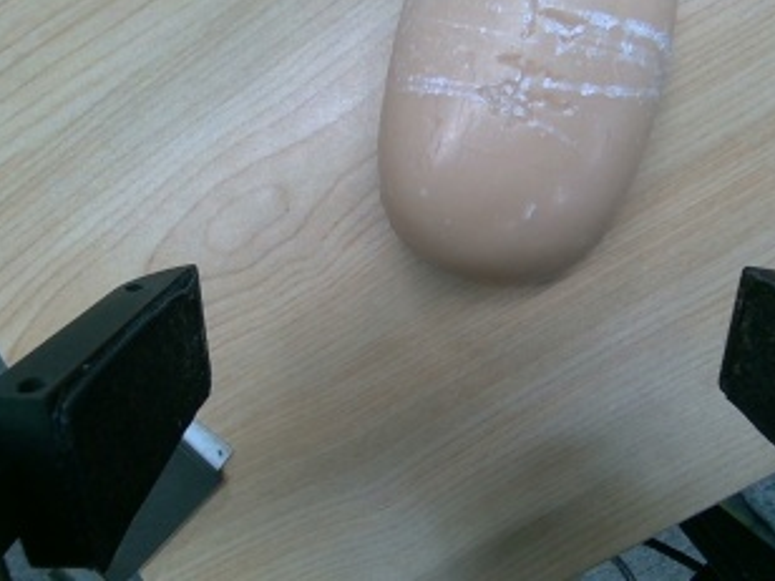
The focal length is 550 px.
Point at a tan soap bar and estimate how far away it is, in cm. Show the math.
Pixel: (529, 116)
Opposite edges: (383, 98), (644, 138)
Apparent span = √((644 − 383)² + (138 − 98)²) = 264 px
Real span ≈ 5.6 cm
Distance from the camera = focal length × real span ÷ apparent span = 550 × 5.6 ÷ 264 = 11.7 cm
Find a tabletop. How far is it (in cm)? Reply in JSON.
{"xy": [290, 142], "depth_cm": 14.0}
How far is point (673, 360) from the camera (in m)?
0.14
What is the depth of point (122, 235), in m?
0.15
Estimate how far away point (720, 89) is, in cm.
13.2
